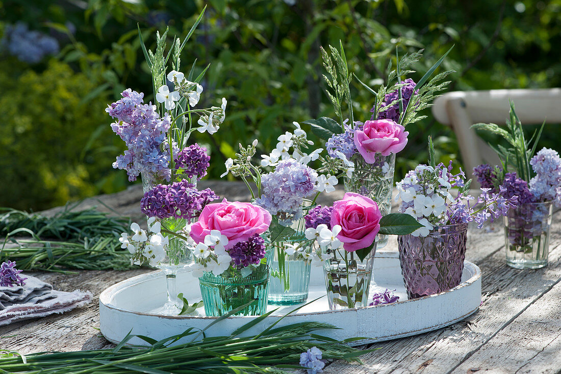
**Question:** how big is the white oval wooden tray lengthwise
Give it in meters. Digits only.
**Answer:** 0.463

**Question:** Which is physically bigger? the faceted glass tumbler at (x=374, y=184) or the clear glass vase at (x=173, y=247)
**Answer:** clear glass vase

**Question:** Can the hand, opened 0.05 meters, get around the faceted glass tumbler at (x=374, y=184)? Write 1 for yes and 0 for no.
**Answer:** 0

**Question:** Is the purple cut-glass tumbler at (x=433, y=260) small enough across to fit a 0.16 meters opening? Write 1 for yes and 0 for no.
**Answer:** 1

